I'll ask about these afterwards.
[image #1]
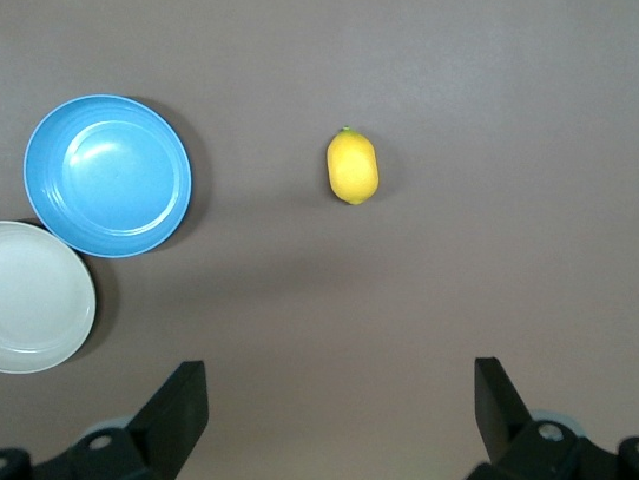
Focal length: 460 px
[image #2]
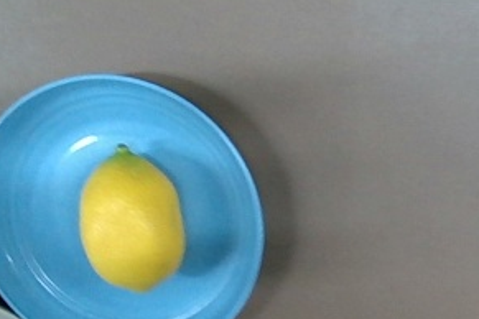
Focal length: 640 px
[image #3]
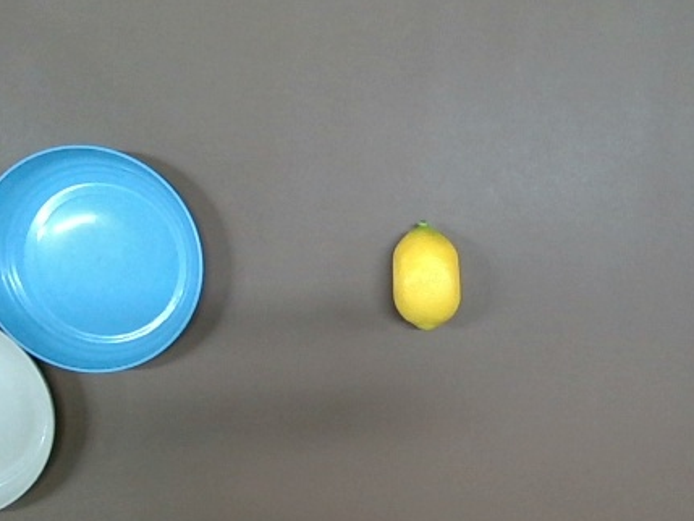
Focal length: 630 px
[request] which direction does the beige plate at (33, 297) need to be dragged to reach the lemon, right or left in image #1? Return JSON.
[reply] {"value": "right"}
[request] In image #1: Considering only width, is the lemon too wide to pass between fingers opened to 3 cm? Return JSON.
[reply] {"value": true}
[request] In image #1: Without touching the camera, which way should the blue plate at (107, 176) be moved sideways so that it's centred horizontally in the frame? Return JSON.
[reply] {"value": "right"}
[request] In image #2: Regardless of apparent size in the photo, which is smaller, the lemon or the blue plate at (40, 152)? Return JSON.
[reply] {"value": "lemon"}
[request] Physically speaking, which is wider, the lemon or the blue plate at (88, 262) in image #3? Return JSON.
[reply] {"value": "blue plate"}
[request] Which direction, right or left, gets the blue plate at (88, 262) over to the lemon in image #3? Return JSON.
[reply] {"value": "right"}
